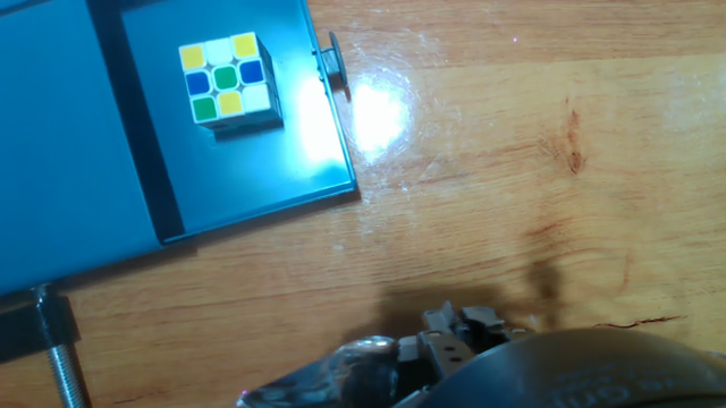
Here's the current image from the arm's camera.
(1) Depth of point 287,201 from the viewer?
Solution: around 42.1 centimeters
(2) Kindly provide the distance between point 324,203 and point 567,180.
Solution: around 20.2 centimeters
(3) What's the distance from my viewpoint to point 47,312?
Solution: around 40.5 centimeters
